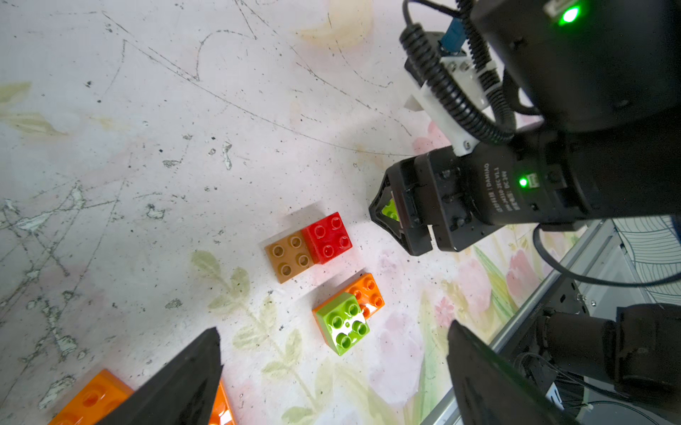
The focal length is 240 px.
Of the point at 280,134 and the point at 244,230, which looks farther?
the point at 280,134

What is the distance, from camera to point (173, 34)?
0.673 feet

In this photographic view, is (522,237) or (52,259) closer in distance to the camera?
(52,259)

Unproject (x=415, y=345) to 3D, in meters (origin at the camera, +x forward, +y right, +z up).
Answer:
(0.246, 0.083, -0.134)

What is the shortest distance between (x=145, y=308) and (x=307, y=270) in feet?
0.39

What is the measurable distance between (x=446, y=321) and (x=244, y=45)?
0.34 m

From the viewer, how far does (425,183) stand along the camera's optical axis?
0.17m

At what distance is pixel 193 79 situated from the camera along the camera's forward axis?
0.672 feet

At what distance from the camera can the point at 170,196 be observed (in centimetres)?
18.4

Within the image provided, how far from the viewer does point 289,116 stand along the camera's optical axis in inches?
9.25

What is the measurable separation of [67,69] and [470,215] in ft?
1.00

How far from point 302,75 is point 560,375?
468 mm

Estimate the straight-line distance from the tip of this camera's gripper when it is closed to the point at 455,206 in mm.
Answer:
117

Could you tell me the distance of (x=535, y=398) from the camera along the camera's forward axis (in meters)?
0.06

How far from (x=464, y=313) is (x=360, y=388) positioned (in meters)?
0.15

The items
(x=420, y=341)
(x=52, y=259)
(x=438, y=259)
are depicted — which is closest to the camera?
(x=52, y=259)

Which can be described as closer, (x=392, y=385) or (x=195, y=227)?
(x=195, y=227)

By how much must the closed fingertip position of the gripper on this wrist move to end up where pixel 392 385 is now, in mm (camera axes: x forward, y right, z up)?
(133, 54, -109)

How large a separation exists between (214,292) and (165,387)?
0.13 m

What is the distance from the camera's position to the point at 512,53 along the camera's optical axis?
0.299 ft

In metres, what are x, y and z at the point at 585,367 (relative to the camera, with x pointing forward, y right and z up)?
(0.255, 0.267, -0.161)

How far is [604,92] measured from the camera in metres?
0.08

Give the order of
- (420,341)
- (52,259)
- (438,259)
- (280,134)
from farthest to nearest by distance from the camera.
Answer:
(438,259), (420,341), (280,134), (52,259)

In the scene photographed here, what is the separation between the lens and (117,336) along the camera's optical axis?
0.518 ft

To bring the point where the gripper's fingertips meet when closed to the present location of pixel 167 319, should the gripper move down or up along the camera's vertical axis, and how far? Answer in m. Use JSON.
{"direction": "down", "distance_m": 0.025}

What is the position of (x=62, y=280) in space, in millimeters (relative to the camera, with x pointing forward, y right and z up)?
(152, -174, -44)

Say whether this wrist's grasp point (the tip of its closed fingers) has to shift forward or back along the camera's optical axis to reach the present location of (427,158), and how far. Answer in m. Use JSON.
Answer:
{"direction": "forward", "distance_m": 0.064}
